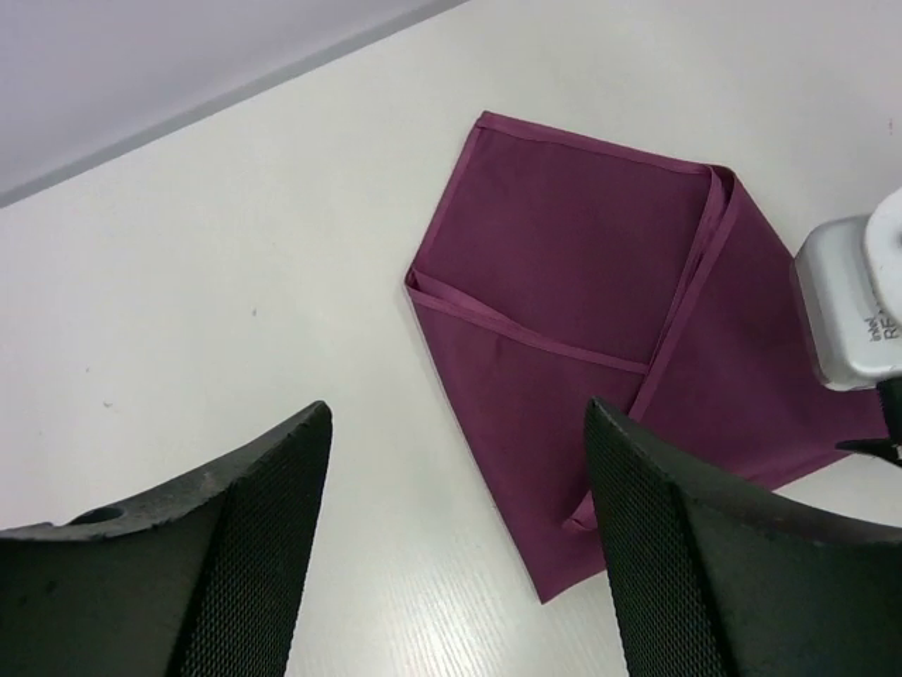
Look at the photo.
Query: Are my fingertips within 50 centimeters of the napkin at x=592, y=312?
Result: Yes
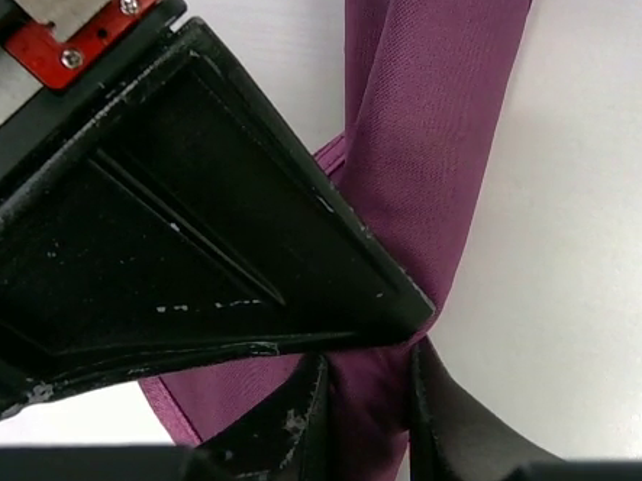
Query: Are my fingertips within 4 centimeters of the napkin at x=434, y=100?
Result: No
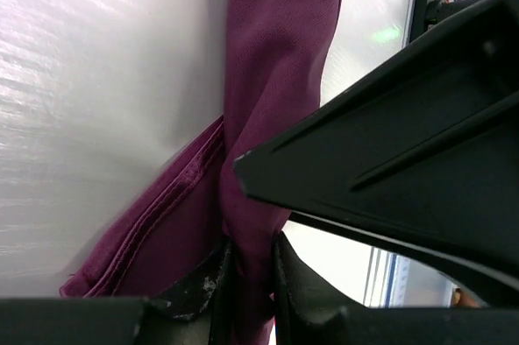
Query: Are my fingertips within 4 centimeters of the napkin at x=272, y=88?
Result: No
